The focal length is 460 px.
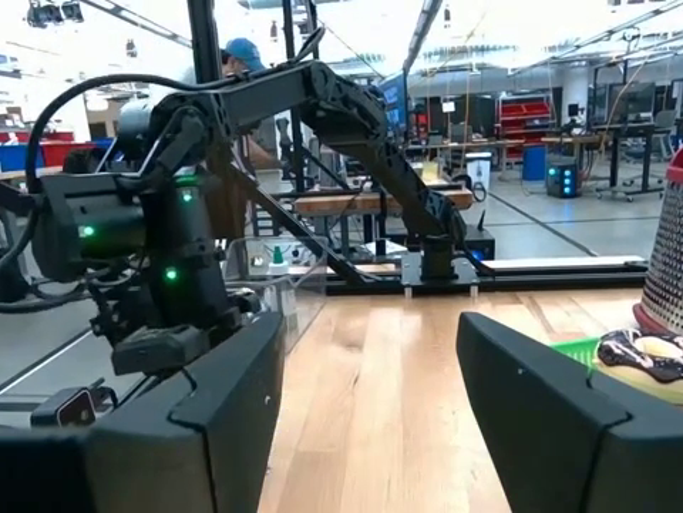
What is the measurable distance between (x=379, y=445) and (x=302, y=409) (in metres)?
0.09

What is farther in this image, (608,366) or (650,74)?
(650,74)

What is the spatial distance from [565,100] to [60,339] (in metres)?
5.39

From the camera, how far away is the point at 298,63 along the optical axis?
463 millimetres

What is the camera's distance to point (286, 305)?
0.61 meters

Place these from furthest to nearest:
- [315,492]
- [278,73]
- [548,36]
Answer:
[548,36] → [278,73] → [315,492]

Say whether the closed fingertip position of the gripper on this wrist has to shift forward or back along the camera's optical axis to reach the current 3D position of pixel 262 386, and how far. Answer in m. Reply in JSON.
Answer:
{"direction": "back", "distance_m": 0.025}

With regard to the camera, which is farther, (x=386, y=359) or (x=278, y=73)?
(x=386, y=359)

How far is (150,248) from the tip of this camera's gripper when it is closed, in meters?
0.30

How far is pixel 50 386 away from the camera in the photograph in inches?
86.87

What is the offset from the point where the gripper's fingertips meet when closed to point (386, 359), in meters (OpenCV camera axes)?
(0.045, 0.107, 0.450)

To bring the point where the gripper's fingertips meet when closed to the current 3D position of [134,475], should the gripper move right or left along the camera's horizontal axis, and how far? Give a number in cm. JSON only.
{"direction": "left", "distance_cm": 2.8}

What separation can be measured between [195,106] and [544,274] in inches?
25.68

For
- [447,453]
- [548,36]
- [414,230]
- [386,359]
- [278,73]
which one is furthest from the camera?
[548,36]

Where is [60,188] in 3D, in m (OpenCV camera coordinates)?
(-0.198, -0.047, 0.319)

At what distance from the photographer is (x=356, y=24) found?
180.70 inches

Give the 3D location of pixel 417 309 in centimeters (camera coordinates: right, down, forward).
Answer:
(11.5, 8.1, 70.6)

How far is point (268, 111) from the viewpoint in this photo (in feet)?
1.41

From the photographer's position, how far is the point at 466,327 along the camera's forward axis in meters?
0.10

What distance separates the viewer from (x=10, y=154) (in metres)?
3.52

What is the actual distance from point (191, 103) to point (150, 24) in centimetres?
530.5

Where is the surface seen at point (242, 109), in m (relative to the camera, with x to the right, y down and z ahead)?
(-0.087, -0.129, 0.402)

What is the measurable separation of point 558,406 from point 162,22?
5686 mm

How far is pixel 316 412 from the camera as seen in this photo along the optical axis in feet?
1.51

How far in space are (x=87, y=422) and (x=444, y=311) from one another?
48.0cm

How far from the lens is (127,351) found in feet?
1.05
